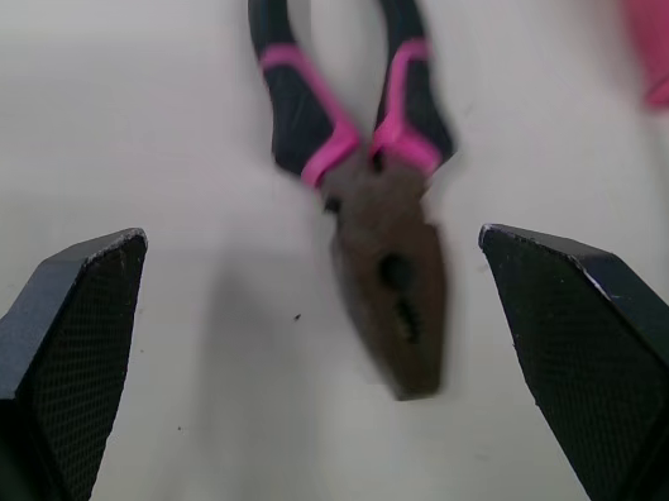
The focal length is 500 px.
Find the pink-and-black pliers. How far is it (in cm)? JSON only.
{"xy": [387, 253], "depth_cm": 10.7}
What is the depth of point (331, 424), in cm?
10.3
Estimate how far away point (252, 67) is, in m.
0.144
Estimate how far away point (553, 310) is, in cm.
7.8
